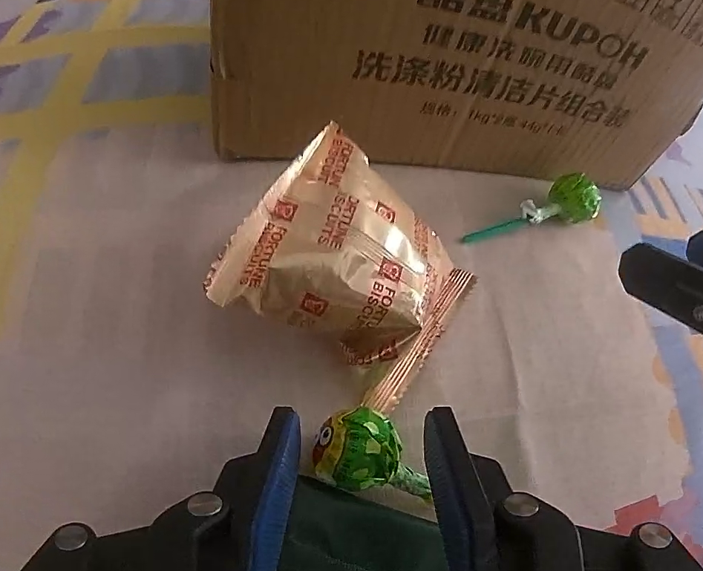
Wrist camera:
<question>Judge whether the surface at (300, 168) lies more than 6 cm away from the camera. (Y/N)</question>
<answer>Y</answer>
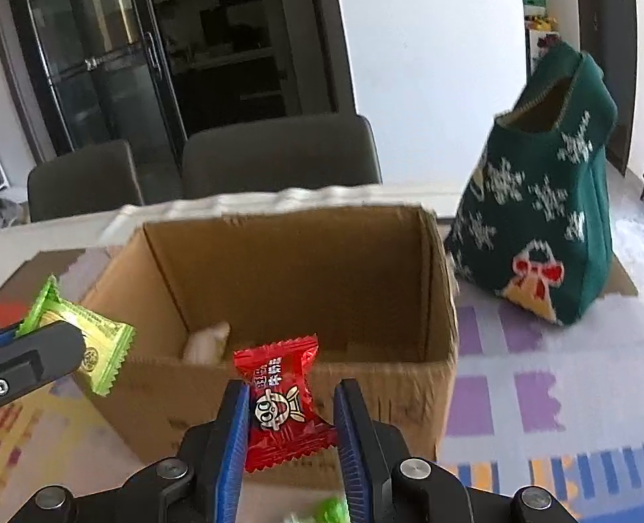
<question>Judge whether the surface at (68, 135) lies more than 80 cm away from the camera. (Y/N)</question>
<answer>Y</answer>
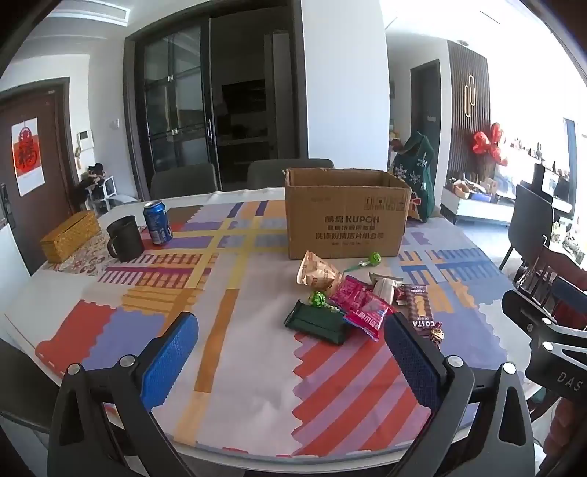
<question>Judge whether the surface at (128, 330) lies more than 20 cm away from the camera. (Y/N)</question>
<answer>Y</answer>
